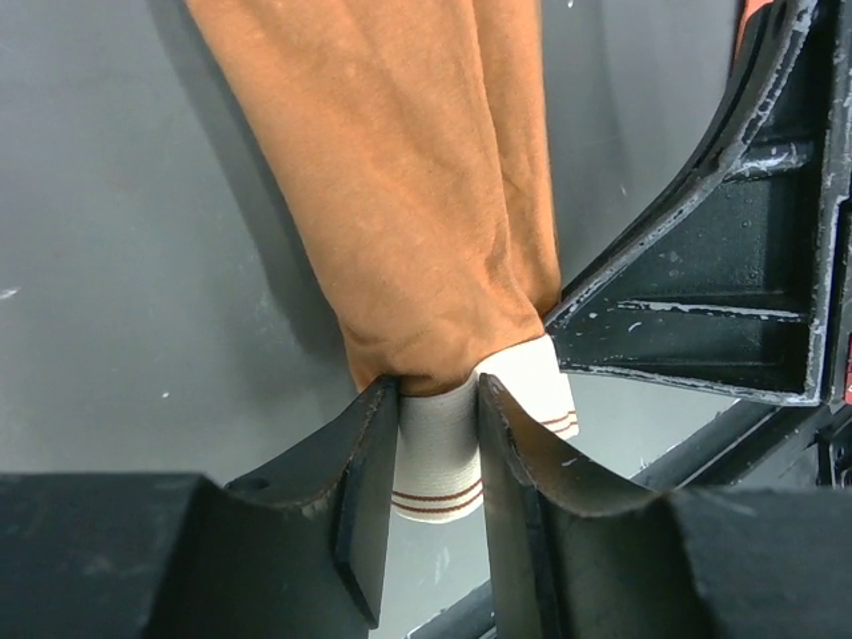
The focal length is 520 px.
> right shift needed to reach the tan cloth seen at (394,112)? Answer in JSON.
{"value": false}
> Along the direction of approach, how far does the tan cloth seen at (394,112) lie ahead of the tips (centimetres)? Answer in JSON.
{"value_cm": 4.4}
